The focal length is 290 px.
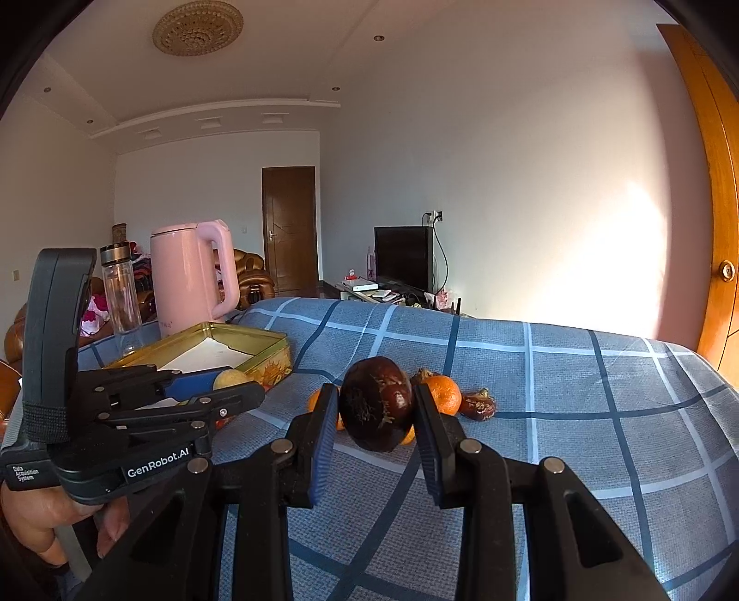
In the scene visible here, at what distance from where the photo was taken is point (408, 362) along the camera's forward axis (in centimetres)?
36.8

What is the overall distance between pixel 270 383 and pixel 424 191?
6.364ft

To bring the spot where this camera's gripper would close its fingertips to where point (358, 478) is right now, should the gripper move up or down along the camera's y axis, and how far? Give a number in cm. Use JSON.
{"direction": "down", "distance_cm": 9.1}

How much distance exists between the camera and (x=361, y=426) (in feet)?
0.351

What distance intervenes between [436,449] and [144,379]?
184 mm

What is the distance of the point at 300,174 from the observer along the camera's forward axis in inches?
160.87

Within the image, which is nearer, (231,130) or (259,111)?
(259,111)

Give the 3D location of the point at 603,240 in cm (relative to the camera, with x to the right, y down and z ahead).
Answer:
(95.3, -32.0, 85.2)

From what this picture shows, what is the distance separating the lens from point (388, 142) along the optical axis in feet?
7.316

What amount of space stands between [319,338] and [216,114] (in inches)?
162.12

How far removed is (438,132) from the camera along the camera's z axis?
1.627 meters

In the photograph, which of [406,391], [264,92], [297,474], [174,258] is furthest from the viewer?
[264,92]

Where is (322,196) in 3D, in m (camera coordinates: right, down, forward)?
(-0.791, -1.905, 4.134)

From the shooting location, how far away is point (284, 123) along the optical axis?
347.2cm

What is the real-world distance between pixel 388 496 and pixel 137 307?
50.2 centimetres

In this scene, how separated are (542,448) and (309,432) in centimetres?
23.3

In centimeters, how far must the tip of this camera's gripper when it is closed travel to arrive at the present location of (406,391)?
2.7

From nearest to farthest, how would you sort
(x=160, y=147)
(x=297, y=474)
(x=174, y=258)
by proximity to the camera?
(x=297, y=474) < (x=174, y=258) < (x=160, y=147)

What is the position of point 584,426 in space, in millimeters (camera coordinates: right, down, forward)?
(216, 111, 215)

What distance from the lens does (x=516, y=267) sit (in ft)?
4.358

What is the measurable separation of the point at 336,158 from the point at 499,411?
3.916m

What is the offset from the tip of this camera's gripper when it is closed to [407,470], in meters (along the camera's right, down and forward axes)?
(0.028, 0.089, 0.080)

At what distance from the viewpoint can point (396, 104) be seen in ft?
6.474

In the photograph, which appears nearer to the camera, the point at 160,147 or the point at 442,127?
the point at 442,127

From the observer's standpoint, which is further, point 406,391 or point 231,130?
point 231,130

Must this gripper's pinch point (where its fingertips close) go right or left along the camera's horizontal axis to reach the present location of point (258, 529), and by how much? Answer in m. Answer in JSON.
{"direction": "left", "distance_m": 0.025}

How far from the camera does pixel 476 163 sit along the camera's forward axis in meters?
1.411
